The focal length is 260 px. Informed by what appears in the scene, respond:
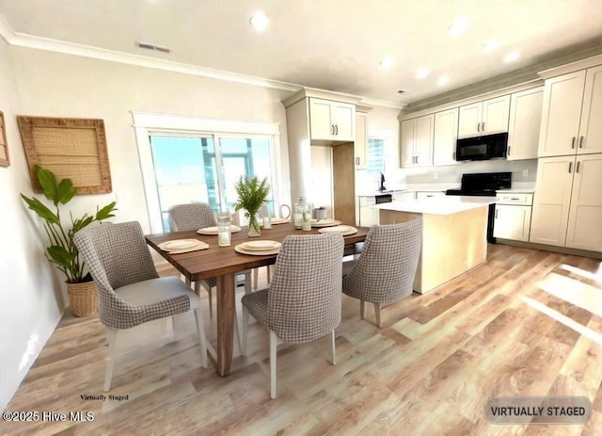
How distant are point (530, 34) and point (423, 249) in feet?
8.62

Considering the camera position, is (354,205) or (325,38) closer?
(325,38)

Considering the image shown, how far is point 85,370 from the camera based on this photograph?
5.41 ft

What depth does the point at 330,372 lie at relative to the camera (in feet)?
5.18

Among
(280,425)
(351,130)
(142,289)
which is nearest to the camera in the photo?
(280,425)

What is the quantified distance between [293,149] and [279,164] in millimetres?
313

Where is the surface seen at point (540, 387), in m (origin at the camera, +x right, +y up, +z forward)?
(1.30, -0.92, 1.41)

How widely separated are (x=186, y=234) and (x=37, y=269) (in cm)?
124

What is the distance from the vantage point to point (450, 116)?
14.9 ft

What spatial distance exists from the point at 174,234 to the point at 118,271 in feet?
1.47

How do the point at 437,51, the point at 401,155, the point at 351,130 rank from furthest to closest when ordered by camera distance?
the point at 401,155 > the point at 351,130 > the point at 437,51

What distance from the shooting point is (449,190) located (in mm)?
4590

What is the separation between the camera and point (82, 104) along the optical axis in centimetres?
264

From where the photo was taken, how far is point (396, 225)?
1.60 metres

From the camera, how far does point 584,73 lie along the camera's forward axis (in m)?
3.09

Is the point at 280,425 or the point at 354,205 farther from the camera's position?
the point at 354,205

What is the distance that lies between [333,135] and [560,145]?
2915mm

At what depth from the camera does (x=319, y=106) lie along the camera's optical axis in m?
3.71

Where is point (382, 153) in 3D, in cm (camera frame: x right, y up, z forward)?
(168, 132, 539)

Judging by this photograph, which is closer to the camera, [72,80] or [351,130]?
[72,80]

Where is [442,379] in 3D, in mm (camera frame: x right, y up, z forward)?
(814, -925, 1496)

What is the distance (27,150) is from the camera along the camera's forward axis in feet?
7.70

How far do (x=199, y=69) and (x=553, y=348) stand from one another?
4.21 metres
